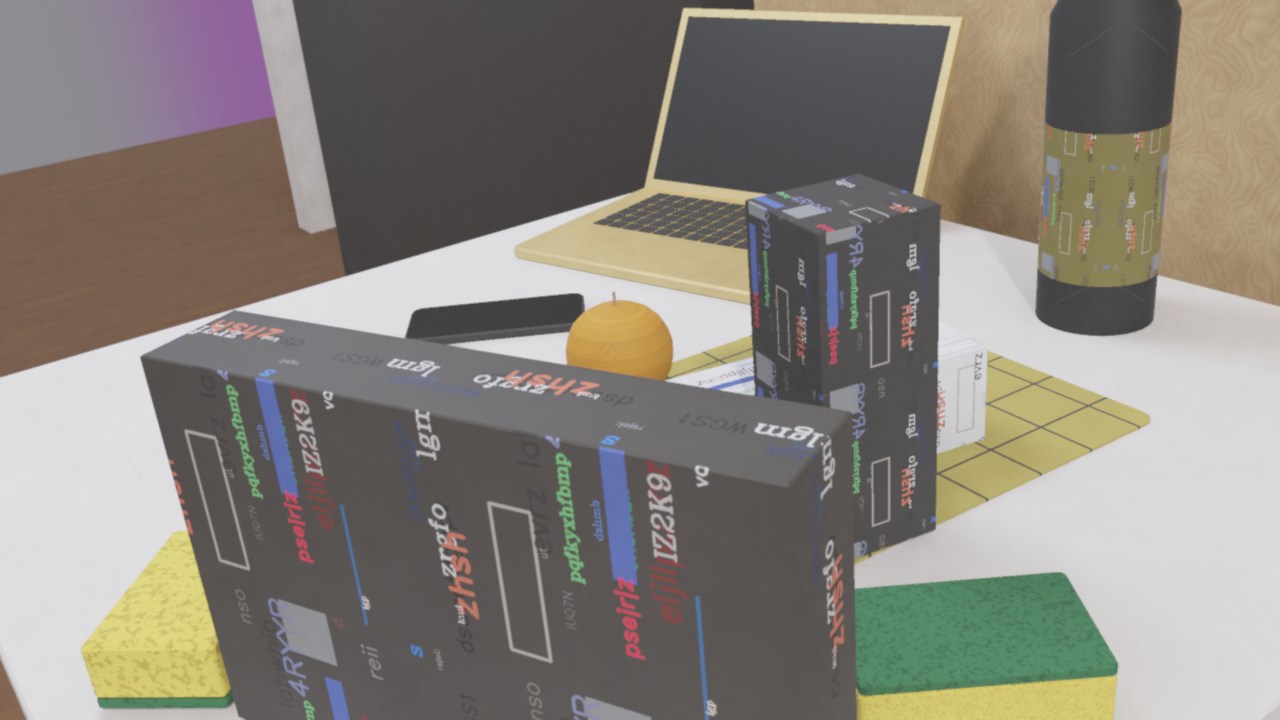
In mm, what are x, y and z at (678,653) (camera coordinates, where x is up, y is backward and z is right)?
(-104, -439, 14)

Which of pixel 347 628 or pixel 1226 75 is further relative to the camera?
pixel 1226 75

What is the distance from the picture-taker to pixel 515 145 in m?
2.011

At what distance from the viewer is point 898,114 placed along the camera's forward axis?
3.902 ft

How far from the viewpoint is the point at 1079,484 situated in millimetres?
746

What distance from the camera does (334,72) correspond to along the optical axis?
1.958 m

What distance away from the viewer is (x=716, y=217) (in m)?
1.237

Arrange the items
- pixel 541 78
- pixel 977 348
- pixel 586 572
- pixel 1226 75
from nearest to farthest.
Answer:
pixel 586 572 < pixel 977 348 < pixel 1226 75 < pixel 541 78

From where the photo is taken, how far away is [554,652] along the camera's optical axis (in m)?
0.473

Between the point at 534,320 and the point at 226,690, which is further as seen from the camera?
the point at 534,320

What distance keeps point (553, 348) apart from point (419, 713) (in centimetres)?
49.8

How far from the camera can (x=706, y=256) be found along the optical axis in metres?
1.137

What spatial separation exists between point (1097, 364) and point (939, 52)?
0.407 m

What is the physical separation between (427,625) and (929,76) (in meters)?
0.848

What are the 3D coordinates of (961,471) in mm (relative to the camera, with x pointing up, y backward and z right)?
(-69, -768, 199)

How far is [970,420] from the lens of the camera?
791 millimetres

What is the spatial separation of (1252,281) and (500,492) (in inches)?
32.23
